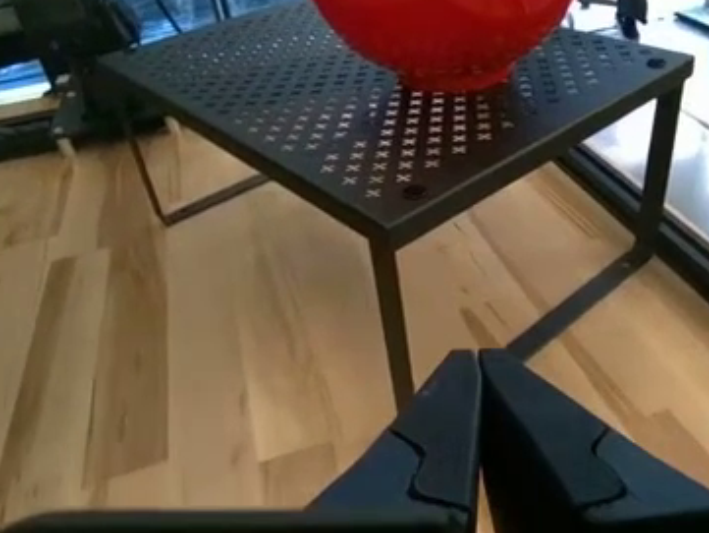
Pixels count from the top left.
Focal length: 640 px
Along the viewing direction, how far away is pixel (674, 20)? 3.135 m.
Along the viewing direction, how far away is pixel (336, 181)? 0.270 m.
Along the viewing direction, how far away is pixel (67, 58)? 0.647 m.
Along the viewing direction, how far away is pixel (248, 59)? 0.417 m.
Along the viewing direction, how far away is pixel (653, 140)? 0.360 m.
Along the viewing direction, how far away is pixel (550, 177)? 0.504 m.
